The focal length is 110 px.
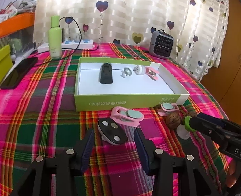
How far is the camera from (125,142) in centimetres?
14.4

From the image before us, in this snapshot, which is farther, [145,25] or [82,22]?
[145,25]

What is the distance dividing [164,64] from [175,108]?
302 mm

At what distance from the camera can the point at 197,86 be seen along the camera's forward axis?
0.358 m

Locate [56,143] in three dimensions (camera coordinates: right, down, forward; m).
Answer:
(-0.088, 0.062, 0.120)

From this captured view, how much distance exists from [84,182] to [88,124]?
0.086 metres

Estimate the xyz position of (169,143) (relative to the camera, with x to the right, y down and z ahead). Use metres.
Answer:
(0.083, 0.073, 0.154)

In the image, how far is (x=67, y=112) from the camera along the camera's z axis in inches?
6.35

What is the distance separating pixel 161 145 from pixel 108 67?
20.1 cm

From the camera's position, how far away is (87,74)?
24.9 cm

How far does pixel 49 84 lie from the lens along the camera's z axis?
0.205 metres

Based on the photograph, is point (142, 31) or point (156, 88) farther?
point (142, 31)

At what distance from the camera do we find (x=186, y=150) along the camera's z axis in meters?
0.146

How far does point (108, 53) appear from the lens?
0.387m

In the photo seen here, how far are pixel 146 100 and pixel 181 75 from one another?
30.6 cm

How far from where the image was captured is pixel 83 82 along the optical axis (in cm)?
22.5

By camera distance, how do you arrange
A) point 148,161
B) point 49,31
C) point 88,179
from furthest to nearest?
point 49,31
point 88,179
point 148,161
